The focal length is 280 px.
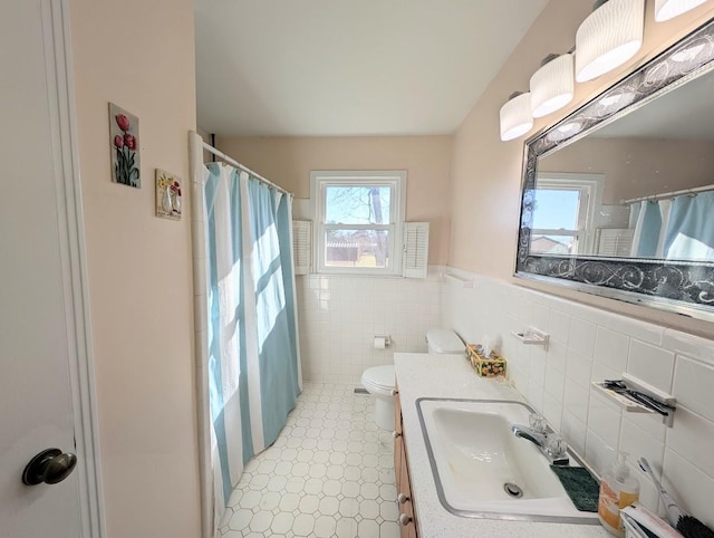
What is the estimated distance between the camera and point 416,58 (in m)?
1.41

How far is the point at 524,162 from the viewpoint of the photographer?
1.17 m

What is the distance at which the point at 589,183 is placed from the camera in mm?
839

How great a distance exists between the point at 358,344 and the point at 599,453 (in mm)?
1891

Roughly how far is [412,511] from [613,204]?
1071 millimetres

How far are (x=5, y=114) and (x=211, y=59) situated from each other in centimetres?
131

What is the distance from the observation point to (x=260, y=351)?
5.89 feet

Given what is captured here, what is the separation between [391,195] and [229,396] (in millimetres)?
1933

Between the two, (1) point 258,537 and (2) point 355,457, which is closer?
(1) point 258,537

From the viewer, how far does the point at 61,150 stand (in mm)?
555

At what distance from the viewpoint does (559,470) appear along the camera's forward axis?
77 centimetres

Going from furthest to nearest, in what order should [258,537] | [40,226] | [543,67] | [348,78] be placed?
[348,78], [258,537], [543,67], [40,226]

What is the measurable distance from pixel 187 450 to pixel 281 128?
2.21 metres

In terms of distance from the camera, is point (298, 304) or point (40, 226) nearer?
point (40, 226)

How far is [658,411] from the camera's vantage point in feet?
1.85

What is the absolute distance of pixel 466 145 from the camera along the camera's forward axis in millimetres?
1978

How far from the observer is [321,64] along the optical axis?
147cm

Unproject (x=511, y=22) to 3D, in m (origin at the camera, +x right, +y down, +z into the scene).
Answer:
(0.66, -1.04, 1.17)

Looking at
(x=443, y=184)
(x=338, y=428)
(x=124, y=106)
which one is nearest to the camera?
(x=124, y=106)

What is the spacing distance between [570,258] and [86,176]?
1.35m

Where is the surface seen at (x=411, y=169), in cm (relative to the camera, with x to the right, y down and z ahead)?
(47, -87, 240)

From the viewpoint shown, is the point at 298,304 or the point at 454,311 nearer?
the point at 454,311

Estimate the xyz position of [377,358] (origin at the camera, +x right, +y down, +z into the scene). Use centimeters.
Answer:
(19, 82, 253)
